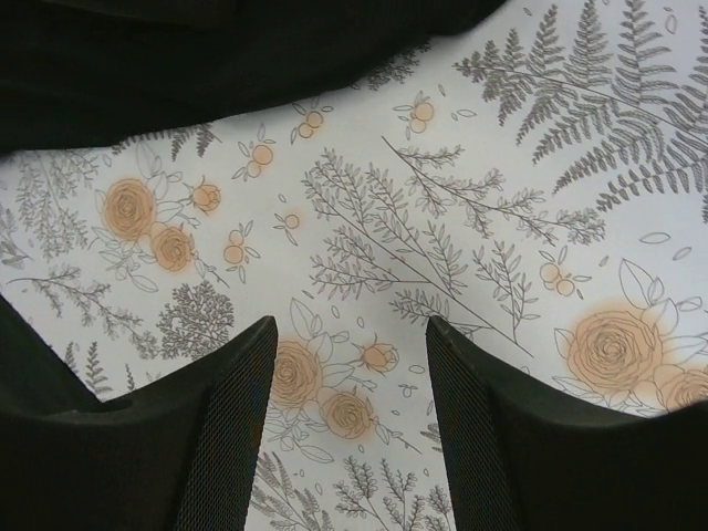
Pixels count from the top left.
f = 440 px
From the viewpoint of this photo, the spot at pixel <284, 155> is 24.9 cm away.
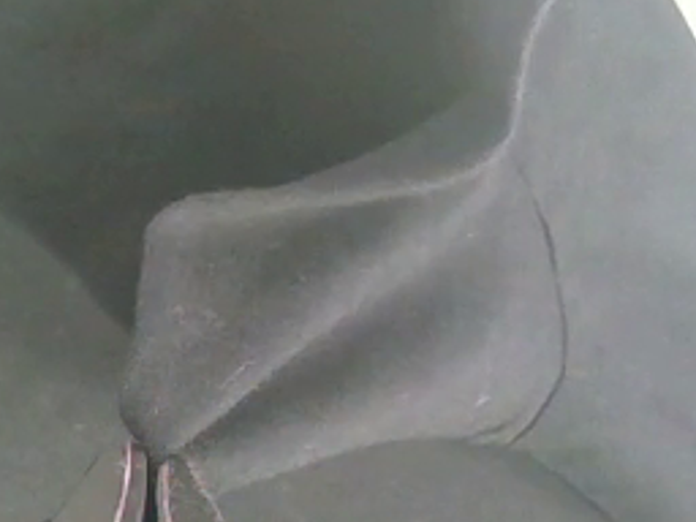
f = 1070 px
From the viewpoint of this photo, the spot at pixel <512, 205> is 32.4 cm away.
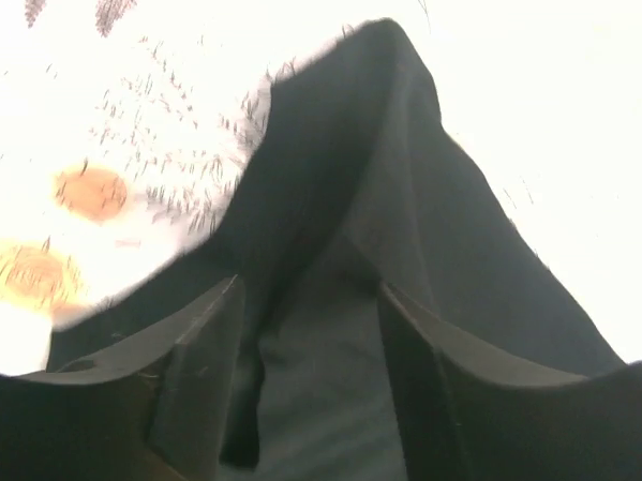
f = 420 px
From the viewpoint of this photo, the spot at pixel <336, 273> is 16.2 cm away.
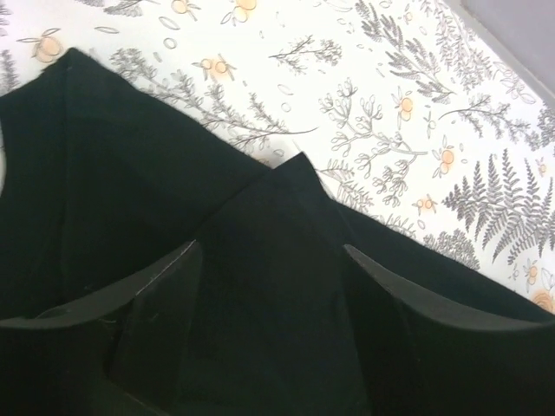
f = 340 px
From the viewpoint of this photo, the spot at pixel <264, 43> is 21.7 cm away.
